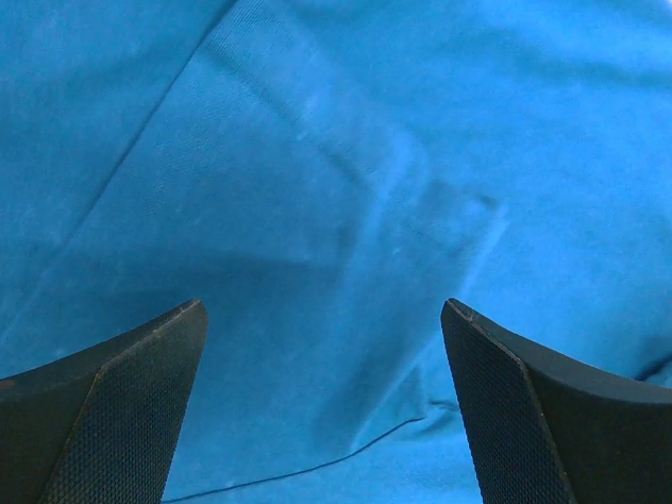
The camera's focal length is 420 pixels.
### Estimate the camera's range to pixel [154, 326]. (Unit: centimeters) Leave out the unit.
11.6

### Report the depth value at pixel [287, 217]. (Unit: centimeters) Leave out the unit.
16.7

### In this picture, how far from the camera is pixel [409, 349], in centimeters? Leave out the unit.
20.2

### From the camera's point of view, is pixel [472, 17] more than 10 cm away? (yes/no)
Yes.

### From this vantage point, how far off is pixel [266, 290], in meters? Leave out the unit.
0.170

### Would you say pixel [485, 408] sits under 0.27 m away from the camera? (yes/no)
Yes.

